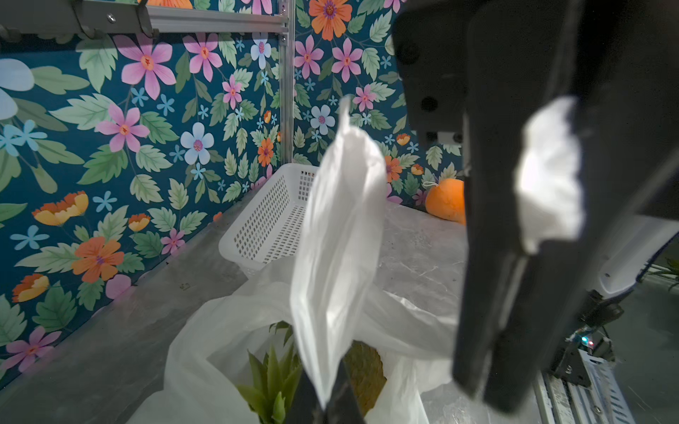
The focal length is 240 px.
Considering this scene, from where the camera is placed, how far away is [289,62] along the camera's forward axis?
70.8cm

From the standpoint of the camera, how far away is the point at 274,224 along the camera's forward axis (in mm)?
615

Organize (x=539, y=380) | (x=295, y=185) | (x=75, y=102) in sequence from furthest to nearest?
1. (x=295, y=185)
2. (x=539, y=380)
3. (x=75, y=102)

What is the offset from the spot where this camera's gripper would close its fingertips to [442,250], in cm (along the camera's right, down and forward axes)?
(30.5, 4.2, 53.6)

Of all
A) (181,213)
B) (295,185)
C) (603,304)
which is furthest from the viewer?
(295,185)

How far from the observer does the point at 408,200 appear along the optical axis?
0.804 meters

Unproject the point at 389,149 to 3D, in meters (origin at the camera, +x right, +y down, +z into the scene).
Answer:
(0.191, -0.187, 0.741)

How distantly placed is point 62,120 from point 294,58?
22.49 inches

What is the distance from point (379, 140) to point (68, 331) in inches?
31.16

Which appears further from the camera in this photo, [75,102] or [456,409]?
[456,409]

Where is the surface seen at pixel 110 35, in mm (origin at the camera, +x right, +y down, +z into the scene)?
(-309, -237, 336)

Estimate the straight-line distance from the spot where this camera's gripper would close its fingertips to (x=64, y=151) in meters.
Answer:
0.453

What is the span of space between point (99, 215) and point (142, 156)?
4.50 inches

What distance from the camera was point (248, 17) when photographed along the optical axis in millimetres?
523

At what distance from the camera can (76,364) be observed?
360 millimetres

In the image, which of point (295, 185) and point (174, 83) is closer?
point (174, 83)

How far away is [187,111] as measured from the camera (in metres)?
0.479

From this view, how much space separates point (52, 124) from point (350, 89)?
0.623m

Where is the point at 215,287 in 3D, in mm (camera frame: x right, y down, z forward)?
(-228, 142, 481)

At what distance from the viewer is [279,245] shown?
577 mm

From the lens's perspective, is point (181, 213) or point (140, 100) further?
point (181, 213)

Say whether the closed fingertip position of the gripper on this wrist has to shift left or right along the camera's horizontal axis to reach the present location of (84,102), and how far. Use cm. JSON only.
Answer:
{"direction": "left", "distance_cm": 34.3}

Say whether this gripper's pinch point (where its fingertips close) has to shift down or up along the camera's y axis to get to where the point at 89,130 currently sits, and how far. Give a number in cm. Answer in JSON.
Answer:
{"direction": "up", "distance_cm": 16.5}

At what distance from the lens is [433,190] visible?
72.5 centimetres

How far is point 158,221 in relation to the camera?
0.492 meters

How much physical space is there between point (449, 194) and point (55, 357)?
89.0cm

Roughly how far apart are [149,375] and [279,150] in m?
0.661
